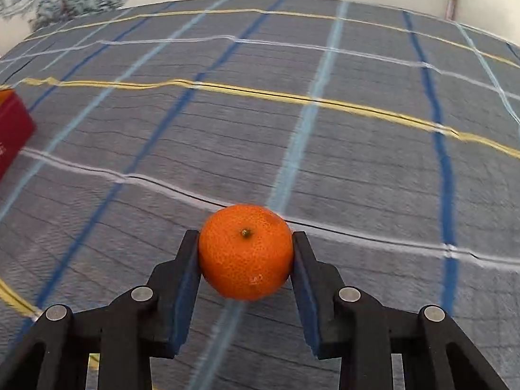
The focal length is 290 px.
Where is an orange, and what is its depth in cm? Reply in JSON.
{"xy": [243, 242], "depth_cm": 10.2}
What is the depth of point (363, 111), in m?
0.212
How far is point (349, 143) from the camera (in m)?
0.190
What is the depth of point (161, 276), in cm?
8.8
